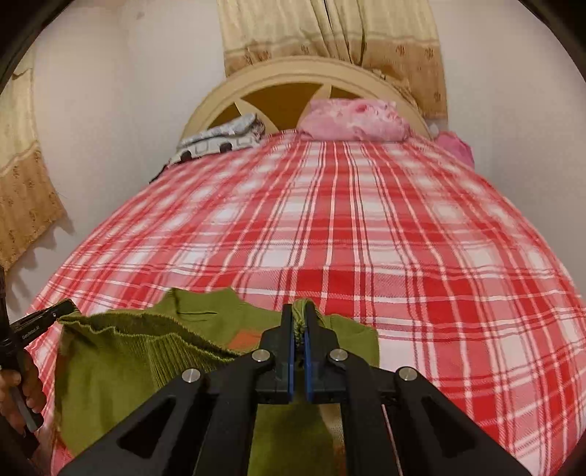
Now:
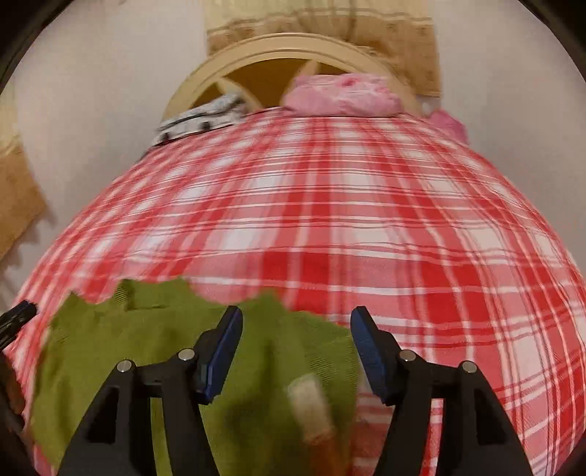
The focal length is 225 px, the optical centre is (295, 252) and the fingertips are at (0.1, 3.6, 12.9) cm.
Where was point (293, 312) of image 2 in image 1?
[327, 316]
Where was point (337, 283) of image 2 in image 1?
[359, 294]
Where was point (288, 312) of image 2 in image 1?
[324, 316]
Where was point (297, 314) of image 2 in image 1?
[332, 316]
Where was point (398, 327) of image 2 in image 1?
[407, 326]
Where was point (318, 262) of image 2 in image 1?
[343, 278]
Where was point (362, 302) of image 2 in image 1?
[379, 308]
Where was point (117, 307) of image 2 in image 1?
[167, 313]
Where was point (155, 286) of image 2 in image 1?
[203, 296]
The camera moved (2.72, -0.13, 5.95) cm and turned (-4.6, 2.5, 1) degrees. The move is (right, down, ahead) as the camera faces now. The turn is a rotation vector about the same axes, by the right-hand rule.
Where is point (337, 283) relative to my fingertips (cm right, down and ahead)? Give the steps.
Match in image 1: (359, 294)
Lens distortion: too large to triangulate
Depth ~ 20.6 cm
Right of the camera = (x - centre x) * depth / focal length = (337 - 295) * 20.6 / 225 = 3.8 cm
Down from the camera = (y - centre y) * depth / focal length = (283 - 252) * 20.6 / 225 = 2.8 cm
From the fingertips = (right, down, depth) - fingertips = (3.8, 2.8, 20.6) - (0.1, 3.6, 12.9) = (3.7, -0.8, 7.7) cm
Would the fingertips close on that exact spot? no
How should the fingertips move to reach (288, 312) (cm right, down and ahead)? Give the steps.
Match in image 1: (324, 316)
Lens distortion: small
Corrected for the turn = (324, 316) rotated by (4.6, -2.5, -1) degrees = (315, 296)
Disparity in x = 315 - 288 = 27 px
Pixels from centre = 315 - 295 = 20 px
Depth = (focal length * move right - pixels from centre * move ahead) / disparity = (225 * 2.72 - 20 * 5.95) / 27 = (612 - 119) / 27 = 493 / 27 = 18.3 cm
Right of the camera = (x - centre x) * depth / focal length = (288 - 295) * 18.3 / 225 = -0.6 cm
Down from the camera = (y - centre y) * depth / focal length = (312 - 252) * 18.3 / 225 = 4.9 cm
From the fingertips = (right, down, depth) - fingertips = (-0.6, 4.9, 18.3) - (0.1, 3.6, 12.9) = (-0.7, 1.3, 5.4) cm
Would the fingertips close on that exact spot? no
